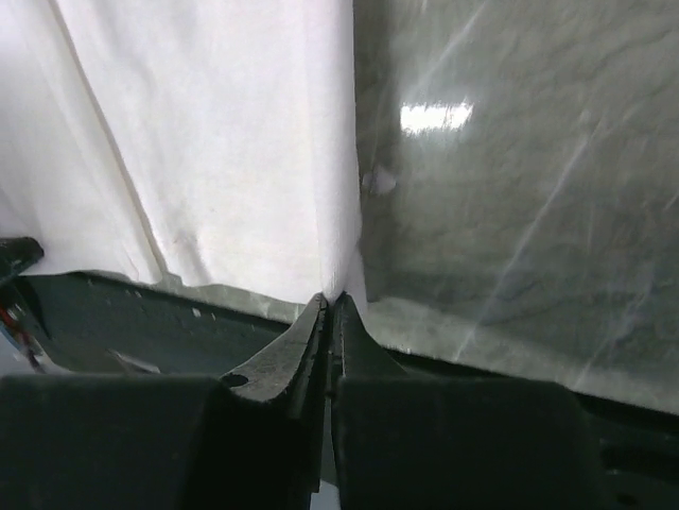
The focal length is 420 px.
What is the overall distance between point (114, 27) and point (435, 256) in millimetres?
145

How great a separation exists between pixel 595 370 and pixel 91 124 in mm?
227

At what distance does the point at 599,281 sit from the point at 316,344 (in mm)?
82

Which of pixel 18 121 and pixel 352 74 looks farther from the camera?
pixel 18 121

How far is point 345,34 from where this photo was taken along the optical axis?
11.1 centimetres

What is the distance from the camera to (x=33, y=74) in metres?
0.19

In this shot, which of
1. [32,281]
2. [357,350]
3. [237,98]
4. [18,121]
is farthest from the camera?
[32,281]

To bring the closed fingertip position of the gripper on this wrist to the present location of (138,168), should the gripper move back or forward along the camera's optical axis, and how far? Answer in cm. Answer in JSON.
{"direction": "forward", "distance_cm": 4.2}

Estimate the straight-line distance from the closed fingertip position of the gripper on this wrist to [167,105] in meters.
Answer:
0.10

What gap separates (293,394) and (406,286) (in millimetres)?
91

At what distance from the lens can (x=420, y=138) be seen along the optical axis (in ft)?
0.40

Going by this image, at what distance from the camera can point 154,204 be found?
19.8 cm

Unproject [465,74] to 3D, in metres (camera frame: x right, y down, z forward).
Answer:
(0.030, -0.046, 0.107)

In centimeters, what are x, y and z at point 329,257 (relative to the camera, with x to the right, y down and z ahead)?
(-0.6, 0.2, 14.4)

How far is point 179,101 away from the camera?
15.6cm

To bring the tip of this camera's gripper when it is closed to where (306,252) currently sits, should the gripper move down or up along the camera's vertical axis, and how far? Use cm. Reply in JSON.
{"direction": "up", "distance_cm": 1.9}

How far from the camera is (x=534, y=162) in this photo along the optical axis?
110mm

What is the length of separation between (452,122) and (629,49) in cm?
4.2

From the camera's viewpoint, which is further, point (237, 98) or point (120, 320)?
point (120, 320)

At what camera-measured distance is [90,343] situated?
338 millimetres

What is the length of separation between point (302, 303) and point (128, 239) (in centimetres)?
11.0

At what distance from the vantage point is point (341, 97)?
0.12 m

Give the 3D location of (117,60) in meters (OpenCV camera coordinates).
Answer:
(-0.091, -0.076, 0.163)

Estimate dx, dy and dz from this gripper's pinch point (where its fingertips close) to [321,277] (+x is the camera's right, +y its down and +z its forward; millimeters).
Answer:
(-4, -9, 4)

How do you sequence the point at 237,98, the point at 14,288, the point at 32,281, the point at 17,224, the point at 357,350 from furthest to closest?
the point at 14,288 > the point at 32,281 > the point at 17,224 > the point at 237,98 > the point at 357,350

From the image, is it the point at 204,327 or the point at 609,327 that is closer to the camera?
the point at 609,327

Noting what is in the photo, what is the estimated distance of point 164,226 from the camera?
20.2 centimetres
